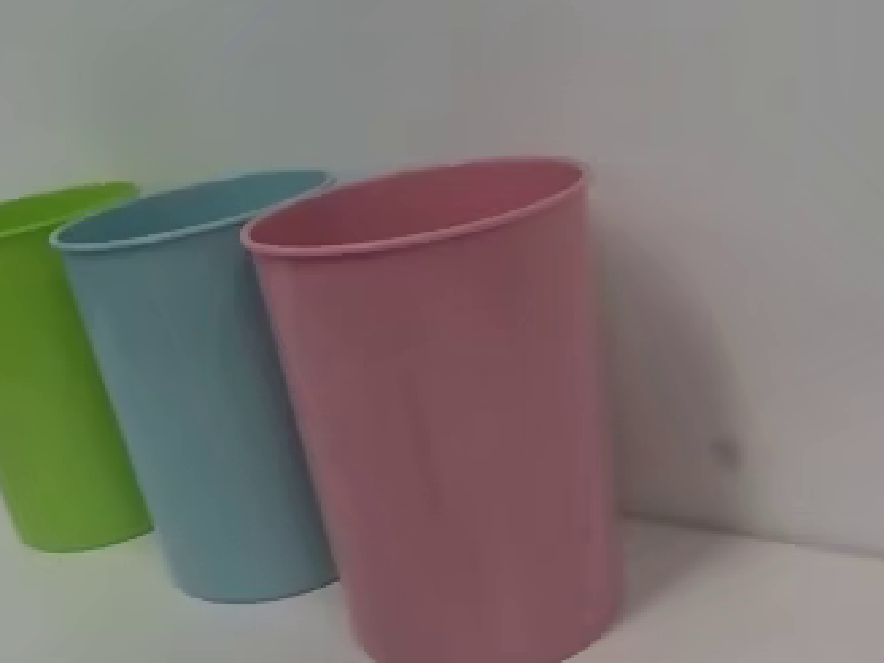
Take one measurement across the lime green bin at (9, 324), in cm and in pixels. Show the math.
Physical size ≈ 25.4 cm
Opposite edges: (18, 201), (32, 545)
Size in the image = √((32 − 18)² + (545 − 201)²) = 344 px
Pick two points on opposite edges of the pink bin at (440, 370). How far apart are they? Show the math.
Physical size ≈ 14.0 cm
Opposite edges: (310, 458), (598, 389)
Size in the image = √((598 − 310)² + (458 − 389)²) = 296 px
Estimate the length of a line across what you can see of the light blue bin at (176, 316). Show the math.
Physical size ≈ 25.8 cm
Opposite edges: (192, 187), (192, 594)
Size in the image = 594 − 187 = 407 px
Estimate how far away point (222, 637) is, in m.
0.601
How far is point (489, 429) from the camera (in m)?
0.466
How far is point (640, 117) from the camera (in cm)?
53.2
